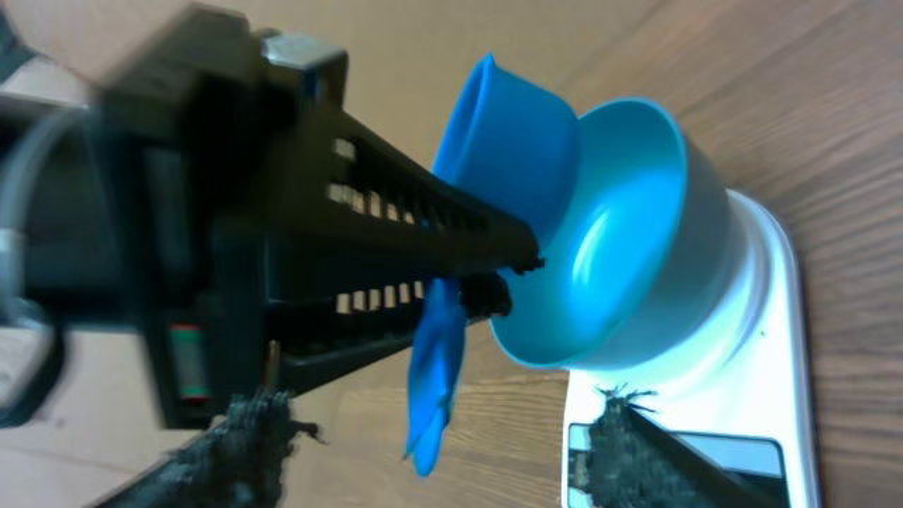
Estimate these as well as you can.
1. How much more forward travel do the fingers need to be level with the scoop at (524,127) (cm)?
8.7
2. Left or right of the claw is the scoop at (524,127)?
right
